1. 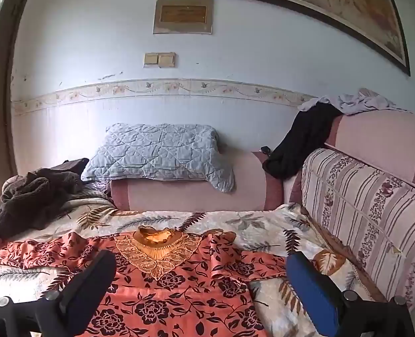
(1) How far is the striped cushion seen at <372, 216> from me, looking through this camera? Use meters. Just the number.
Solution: 0.458
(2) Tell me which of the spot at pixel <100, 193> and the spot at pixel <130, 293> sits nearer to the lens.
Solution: spot at pixel <130, 293>
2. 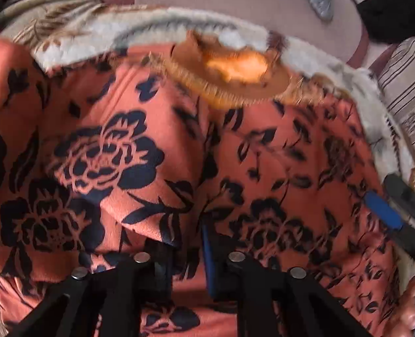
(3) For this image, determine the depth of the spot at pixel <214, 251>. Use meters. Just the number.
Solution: 0.086
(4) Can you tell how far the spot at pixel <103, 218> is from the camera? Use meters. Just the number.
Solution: 0.119
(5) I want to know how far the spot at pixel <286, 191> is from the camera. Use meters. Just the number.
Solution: 0.188
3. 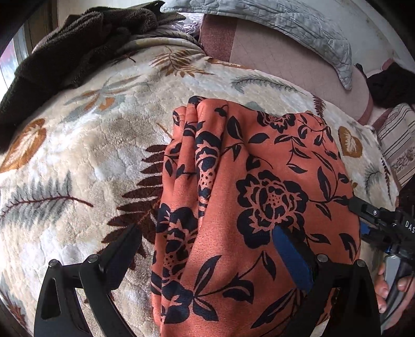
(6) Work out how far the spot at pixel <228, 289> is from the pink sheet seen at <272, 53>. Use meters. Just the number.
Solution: 0.553
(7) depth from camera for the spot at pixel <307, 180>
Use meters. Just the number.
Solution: 0.142
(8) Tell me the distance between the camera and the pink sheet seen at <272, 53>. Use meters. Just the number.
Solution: 0.373
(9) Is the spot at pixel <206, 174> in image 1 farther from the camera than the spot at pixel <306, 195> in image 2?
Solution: yes
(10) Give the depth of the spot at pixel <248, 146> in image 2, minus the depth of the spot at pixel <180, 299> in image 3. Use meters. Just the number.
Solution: 0.119
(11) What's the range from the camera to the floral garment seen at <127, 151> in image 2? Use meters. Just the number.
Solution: 0.131
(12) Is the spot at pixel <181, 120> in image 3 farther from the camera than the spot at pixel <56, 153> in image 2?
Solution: yes
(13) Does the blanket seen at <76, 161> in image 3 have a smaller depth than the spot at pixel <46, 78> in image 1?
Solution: yes
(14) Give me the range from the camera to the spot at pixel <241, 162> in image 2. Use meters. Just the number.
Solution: 0.187
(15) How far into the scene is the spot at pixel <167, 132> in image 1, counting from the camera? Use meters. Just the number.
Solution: 0.974
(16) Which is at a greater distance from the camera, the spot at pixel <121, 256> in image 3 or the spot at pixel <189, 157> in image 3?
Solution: spot at pixel <189, 157> in image 3
